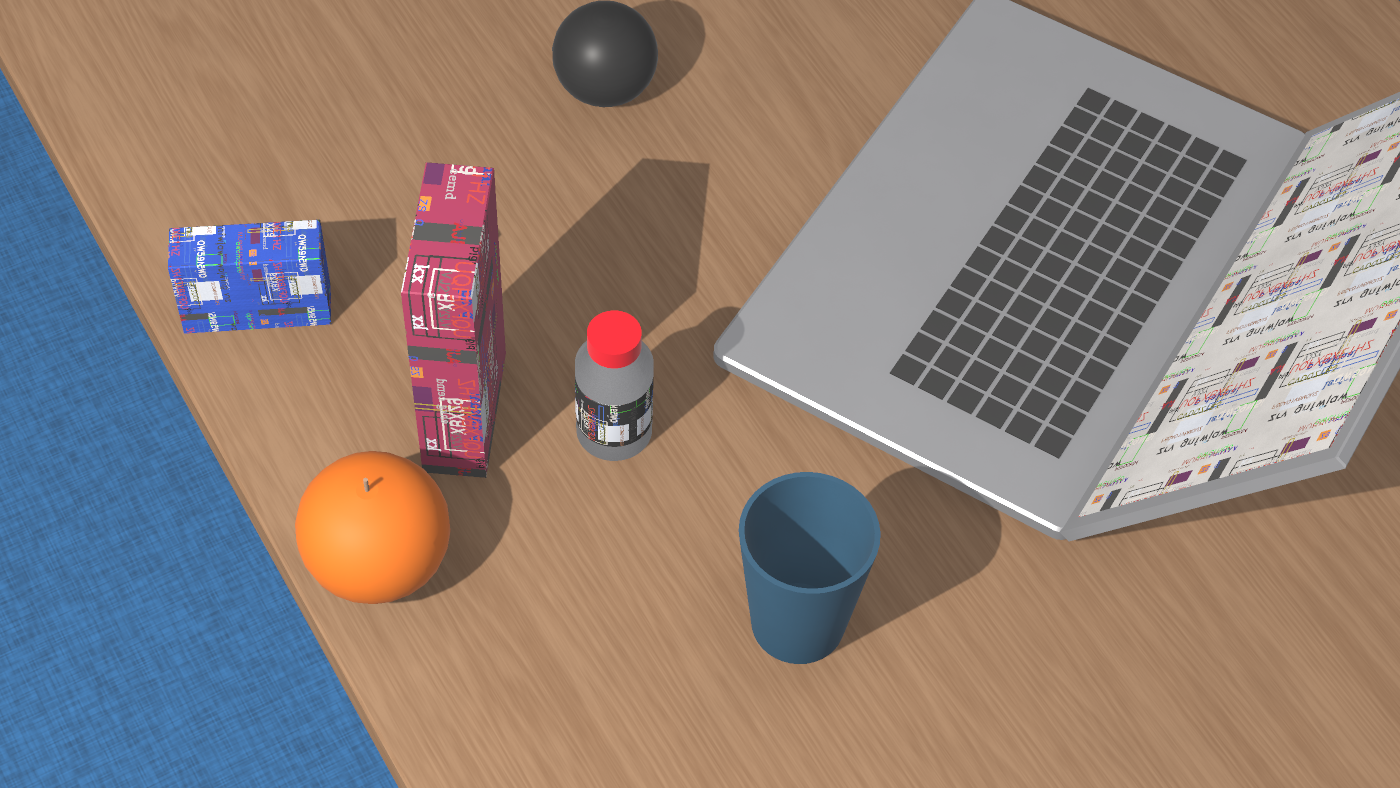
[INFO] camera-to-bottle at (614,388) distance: 1.34 m.
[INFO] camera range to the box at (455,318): 1.26 m.
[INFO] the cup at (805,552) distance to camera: 1.33 m.
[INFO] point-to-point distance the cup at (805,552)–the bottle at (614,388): 0.14 m.
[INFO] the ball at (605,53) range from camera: 1.50 m.
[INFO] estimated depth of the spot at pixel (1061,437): 1.40 m.
